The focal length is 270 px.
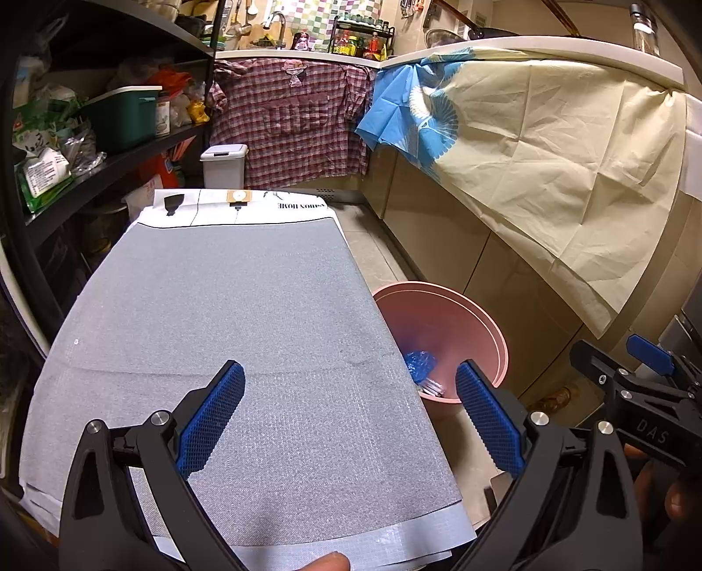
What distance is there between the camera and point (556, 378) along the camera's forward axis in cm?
36.4

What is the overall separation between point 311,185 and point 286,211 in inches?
35.88

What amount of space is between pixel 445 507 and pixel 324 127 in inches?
54.39

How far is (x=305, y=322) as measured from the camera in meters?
0.32

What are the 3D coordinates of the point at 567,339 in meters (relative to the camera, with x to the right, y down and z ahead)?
(0.370, 0.091, 0.347)

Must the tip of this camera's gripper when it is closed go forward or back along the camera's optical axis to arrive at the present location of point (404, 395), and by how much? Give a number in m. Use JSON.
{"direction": "forward", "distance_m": 0.110}

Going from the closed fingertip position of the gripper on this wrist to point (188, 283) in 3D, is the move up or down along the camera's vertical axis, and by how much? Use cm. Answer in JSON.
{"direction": "up", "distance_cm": 3.8}

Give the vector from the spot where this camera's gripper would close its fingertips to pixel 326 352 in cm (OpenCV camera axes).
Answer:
(-2.7, 3.7, 15.6)

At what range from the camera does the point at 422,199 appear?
0.82 meters

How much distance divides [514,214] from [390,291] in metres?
0.27

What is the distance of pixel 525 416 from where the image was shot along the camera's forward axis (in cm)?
6.6

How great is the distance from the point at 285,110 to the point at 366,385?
4.112 ft

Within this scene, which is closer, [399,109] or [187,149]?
[399,109]

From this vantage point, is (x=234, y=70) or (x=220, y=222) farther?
(x=234, y=70)

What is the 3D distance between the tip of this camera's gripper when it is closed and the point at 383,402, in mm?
136

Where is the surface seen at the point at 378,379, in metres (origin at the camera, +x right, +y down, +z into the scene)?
(0.027, 0.093, 0.259)

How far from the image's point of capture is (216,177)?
965 millimetres

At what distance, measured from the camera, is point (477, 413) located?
0.09m

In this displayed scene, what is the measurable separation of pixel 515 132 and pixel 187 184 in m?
1.29

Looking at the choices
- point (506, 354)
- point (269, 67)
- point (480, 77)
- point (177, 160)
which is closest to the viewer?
point (506, 354)

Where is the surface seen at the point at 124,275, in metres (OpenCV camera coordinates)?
(-0.358, -0.017, 0.314)

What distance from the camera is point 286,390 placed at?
241mm

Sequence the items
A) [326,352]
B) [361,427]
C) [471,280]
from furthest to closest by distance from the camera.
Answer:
[471,280] > [326,352] > [361,427]

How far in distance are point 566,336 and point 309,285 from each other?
43.5cm

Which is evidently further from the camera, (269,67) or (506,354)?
(269,67)

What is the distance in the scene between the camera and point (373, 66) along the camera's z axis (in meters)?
0.98

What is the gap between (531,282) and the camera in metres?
0.43
